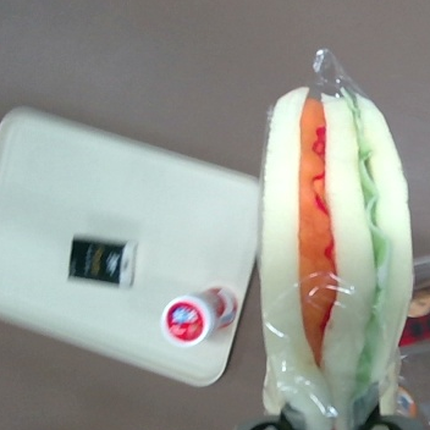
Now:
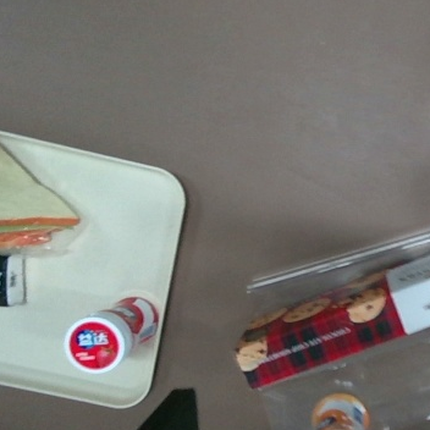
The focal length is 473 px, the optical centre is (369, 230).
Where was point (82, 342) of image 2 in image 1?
[175, 318]
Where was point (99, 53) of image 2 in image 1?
[210, 81]
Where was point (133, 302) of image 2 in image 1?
[217, 292]
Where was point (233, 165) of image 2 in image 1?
hidden
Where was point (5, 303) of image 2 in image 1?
[118, 284]
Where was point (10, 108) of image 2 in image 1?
[138, 124]
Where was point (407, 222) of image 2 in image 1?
out of view
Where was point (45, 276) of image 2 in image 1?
[150, 263]
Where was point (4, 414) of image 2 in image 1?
[106, 380]
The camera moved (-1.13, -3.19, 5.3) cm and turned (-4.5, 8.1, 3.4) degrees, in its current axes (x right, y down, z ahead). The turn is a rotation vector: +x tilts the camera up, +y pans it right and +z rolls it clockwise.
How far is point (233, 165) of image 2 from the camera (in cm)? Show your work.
In image 1: hidden, so can't triangulate
Depth by eye: about 49.6 cm
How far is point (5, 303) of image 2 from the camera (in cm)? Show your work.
In image 1: (118, 284)
Lens distortion: too large to triangulate
Depth by eye: about 47.9 cm
